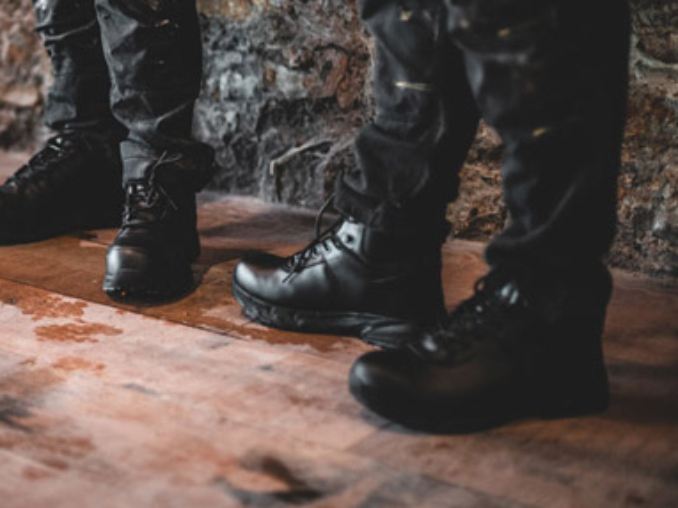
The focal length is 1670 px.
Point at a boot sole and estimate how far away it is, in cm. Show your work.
Position in the image: (492, 409)
Edge pixels: (361, 404), (609, 398)
Size in pixels = √((609 − 361)² + (404 − 398)²) = 248 px
Real size ≈ 27.7 cm
Depth = focal length × real size ÷ size in pixels = 1670 × 27.7 ÷ 248 = 186.5 cm
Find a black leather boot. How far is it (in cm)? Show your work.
Position in the image: (492, 363)
Edge pixels: (354, 395), (599, 340)
Size in pixels = √((599 − 354)² + (395 − 340)²) = 251 px
Real size ≈ 27.8 cm
Depth = focal length × real size ÷ size in pixels = 1670 × 27.8 ÷ 251 = 185.0 cm
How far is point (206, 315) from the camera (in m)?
2.23
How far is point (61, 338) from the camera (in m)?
2.13
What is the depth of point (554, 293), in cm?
183.1
